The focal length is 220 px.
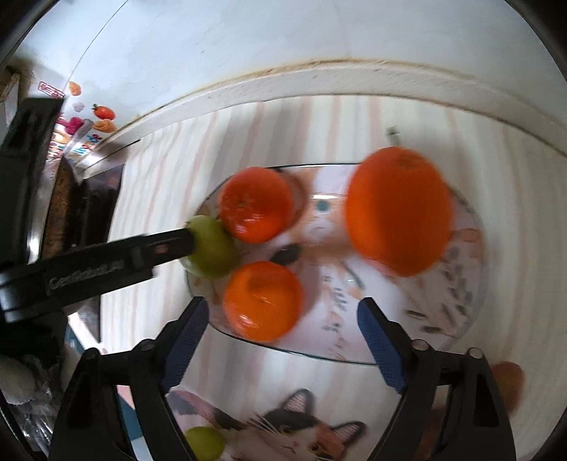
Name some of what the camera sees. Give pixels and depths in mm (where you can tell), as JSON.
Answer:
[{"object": "patterned plate", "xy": [460, 312], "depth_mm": 123}, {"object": "reddish fruit", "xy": [509, 382]}, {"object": "cat-print mat", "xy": [276, 426], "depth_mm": 178}, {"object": "green apple", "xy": [212, 248], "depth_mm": 175}]

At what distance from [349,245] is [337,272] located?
2.5 cm

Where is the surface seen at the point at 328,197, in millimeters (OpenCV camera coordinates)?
(42, -39, 192)

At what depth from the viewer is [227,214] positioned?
0.562 feet

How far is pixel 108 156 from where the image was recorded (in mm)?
438

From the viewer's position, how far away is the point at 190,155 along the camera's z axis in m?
0.28

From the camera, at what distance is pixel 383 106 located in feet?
0.64

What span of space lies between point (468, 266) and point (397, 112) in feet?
0.57

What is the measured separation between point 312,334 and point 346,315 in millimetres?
33

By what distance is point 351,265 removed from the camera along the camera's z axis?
0.18 meters

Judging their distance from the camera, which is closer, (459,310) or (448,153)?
(459,310)

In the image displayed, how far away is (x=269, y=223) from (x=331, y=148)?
0.362 ft

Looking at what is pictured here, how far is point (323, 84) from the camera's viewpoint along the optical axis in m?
0.21

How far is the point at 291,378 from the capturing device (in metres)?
0.18

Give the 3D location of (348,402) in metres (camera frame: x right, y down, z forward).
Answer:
(0.064, 0.152, 0.161)

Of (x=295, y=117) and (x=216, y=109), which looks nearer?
(x=295, y=117)

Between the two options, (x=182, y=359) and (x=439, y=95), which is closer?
(x=182, y=359)

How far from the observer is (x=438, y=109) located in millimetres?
169
